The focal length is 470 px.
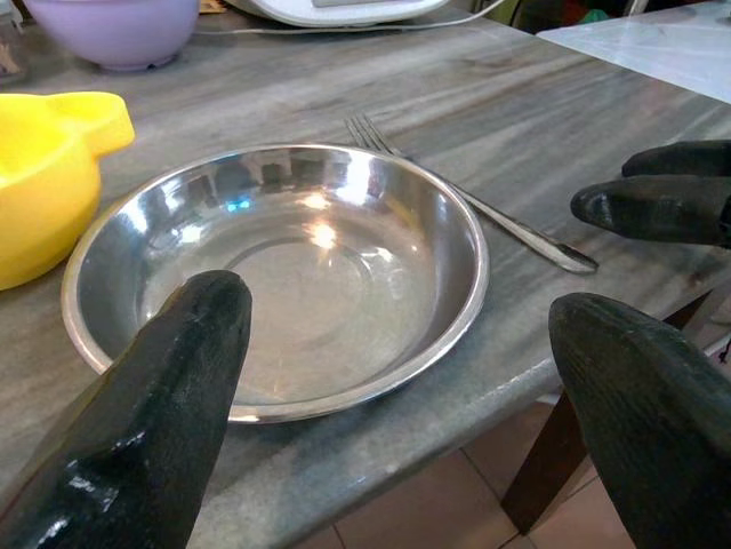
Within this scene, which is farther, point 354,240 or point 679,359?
point 354,240

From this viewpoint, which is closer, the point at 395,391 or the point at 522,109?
the point at 395,391

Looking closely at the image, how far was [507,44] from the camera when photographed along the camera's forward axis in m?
0.471

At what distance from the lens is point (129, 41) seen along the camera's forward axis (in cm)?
36.9

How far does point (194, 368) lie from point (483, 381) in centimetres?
12.8

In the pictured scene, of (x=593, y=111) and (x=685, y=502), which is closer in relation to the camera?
(x=685, y=502)

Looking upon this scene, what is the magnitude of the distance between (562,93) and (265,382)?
0.341 meters

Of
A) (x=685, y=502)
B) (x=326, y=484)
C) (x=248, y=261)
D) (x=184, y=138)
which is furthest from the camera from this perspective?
(x=184, y=138)

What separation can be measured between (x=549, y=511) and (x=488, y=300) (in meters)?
0.699

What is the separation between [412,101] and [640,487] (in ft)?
1.101

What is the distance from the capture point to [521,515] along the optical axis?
0.775 m

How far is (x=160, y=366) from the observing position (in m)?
0.064

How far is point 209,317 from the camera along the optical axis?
0.079m

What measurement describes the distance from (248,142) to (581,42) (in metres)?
0.396

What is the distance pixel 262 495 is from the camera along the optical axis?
0.466 feet

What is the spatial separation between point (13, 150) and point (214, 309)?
21.5 centimetres

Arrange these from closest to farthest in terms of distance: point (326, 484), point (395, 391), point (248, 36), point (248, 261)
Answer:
1. point (326, 484)
2. point (395, 391)
3. point (248, 261)
4. point (248, 36)

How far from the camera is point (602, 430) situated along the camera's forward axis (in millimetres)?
80

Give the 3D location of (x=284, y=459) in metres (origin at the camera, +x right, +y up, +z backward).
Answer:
(-0.027, -0.061, -0.151)

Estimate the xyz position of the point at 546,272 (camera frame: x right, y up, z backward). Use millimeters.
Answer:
(84, 0, -217)

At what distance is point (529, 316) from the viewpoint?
197mm

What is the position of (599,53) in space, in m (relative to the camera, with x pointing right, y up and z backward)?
(0.236, 0.224, -0.470)

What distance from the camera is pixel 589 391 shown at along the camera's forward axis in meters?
0.084
